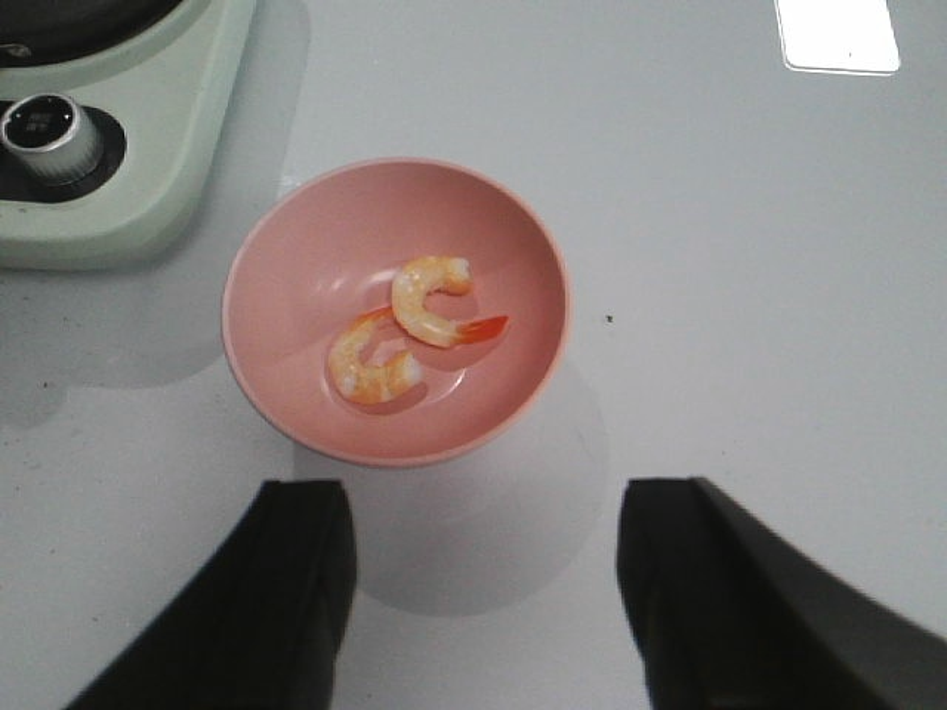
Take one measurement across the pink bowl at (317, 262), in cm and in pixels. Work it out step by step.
Actual size ≈ 13.3 cm
Opposite edges: (224, 312), (567, 312)
Apparent size = 567 - 224 = 343 px
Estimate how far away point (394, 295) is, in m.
0.32
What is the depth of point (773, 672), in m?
0.08
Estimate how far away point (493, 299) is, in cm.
32.7
